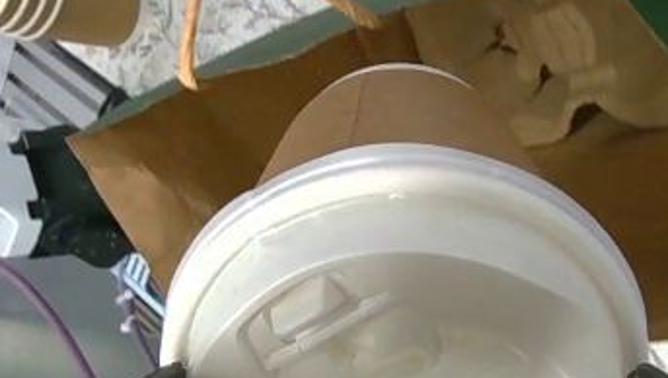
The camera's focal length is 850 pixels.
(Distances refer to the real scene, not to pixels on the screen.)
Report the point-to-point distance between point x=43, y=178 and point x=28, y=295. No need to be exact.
30 centimetres
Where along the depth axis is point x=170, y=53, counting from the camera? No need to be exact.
73 centimetres
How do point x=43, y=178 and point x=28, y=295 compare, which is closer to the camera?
Point x=43, y=178
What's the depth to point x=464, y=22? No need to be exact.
50 centimetres
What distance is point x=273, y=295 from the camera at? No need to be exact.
13 centimetres
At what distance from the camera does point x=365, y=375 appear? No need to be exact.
13 centimetres
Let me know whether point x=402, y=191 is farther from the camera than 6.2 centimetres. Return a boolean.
True
